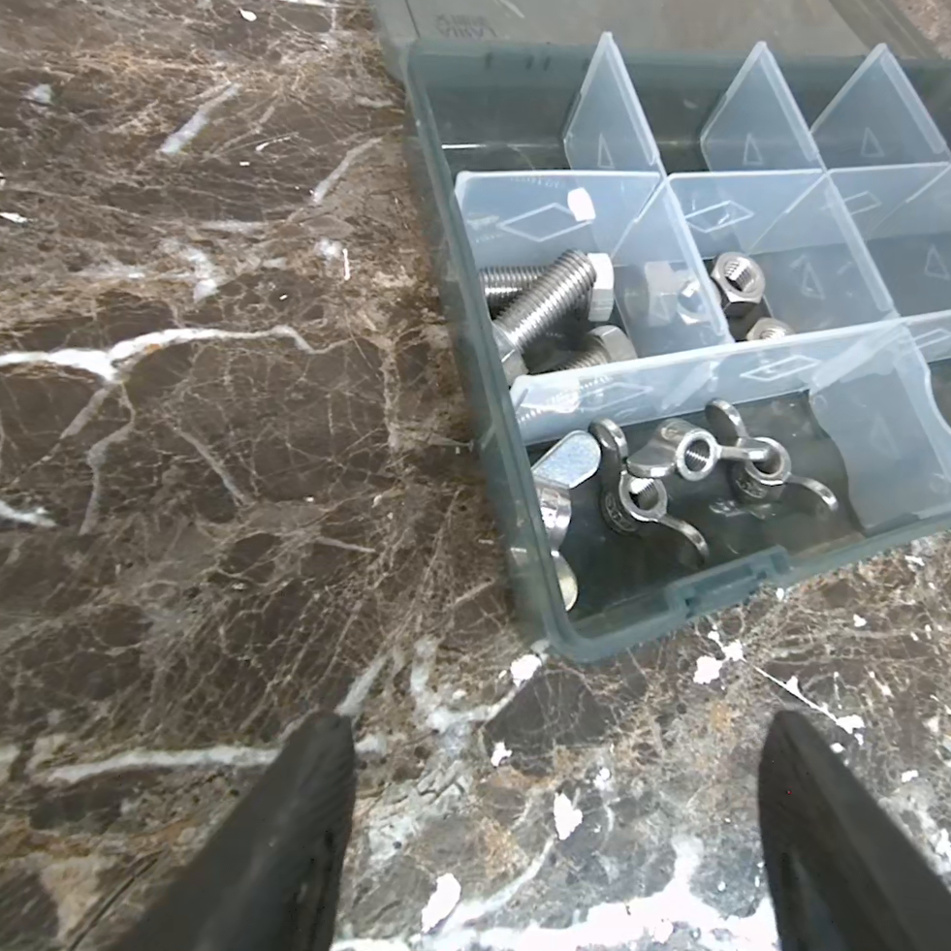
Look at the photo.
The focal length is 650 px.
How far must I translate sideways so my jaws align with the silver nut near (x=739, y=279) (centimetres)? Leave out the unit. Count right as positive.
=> 8.2
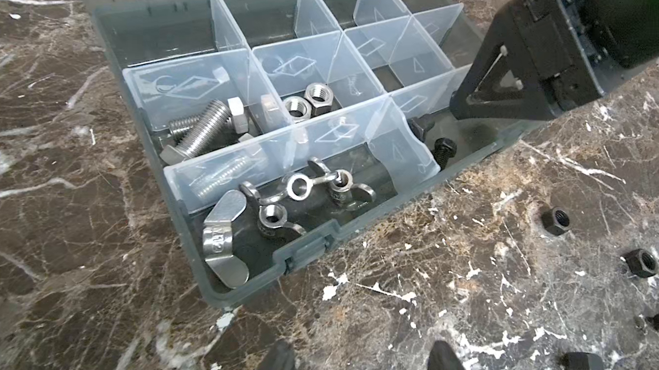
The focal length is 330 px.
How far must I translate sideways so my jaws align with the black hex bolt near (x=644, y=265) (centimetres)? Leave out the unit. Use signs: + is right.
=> 25.1
